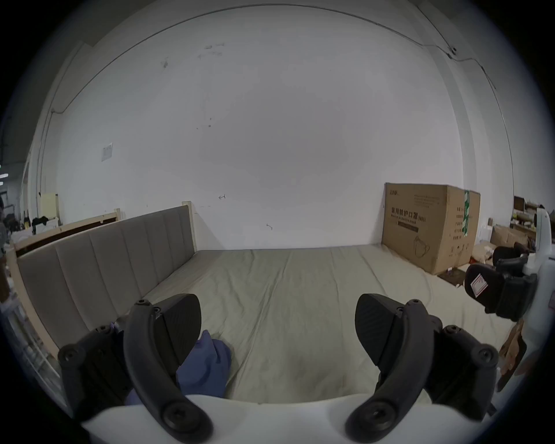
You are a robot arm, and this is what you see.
<question>Of pixel (348, 314) and pixel (385, 199), which sits deeper in the scene?</question>
<answer>Pixel (385, 199).</answer>
<question>Guess how far pixel (301, 161) is from the lens.</question>
<answer>About 107.0 centimeters.</answer>
<question>How far back from the lens is pixel (195, 209)?</question>
<answer>About 112.1 centimeters.</answer>
<question>What's the camera depth reading for pixel (306, 254)?</question>
<answer>About 105.3 centimeters.</answer>
